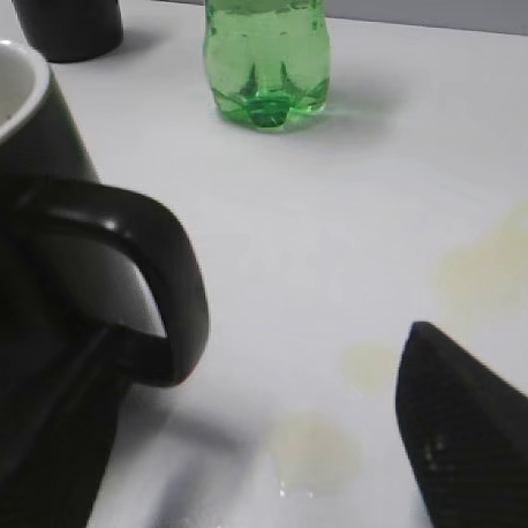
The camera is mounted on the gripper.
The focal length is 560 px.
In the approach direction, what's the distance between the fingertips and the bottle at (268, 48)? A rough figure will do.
Around 6 inches to go.
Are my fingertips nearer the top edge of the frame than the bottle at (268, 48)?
No.
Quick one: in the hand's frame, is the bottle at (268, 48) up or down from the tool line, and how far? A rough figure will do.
Move the gripper 2 inches up.
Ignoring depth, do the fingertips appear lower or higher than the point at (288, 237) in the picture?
The fingertips are lower in the picture.
